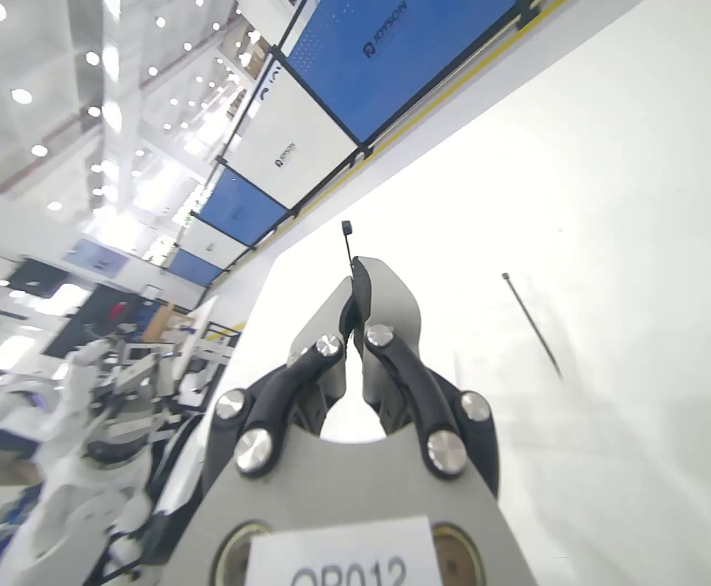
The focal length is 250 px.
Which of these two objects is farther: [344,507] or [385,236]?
[385,236]

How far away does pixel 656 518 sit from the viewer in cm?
12.7

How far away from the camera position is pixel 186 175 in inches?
185.00

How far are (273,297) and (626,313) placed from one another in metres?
0.707

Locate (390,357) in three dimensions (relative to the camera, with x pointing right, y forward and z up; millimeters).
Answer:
(6, 79, -26)

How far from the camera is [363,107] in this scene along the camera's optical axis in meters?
2.038

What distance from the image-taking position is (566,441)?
165 millimetres

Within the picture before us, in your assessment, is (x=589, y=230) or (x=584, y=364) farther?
(x=589, y=230)

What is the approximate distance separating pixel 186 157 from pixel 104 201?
152.2cm

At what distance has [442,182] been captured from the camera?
16.52 inches

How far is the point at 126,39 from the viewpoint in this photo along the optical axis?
322.0cm

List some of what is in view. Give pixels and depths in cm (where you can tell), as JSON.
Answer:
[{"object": "black zip tie", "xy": [346, 232]}, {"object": "white table", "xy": [583, 166], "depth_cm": 25.3}]

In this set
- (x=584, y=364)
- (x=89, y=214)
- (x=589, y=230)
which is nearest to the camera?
(x=584, y=364)

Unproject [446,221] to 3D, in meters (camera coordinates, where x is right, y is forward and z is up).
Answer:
(0.109, 0.365, 0.079)

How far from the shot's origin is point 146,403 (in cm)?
29.7

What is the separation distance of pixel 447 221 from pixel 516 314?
0.179 metres

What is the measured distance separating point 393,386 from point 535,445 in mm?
168

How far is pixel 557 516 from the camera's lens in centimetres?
15.2
